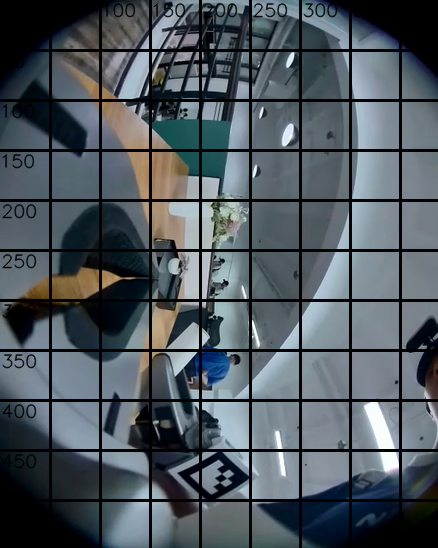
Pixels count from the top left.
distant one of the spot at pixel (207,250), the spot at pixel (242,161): spot at pixel (242,161)
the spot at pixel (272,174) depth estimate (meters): 3.98
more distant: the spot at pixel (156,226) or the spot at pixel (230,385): spot at pixel (230,385)
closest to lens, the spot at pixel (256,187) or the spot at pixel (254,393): spot at pixel (254,393)
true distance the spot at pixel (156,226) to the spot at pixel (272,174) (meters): 5.60
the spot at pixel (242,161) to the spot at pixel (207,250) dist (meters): 5.10
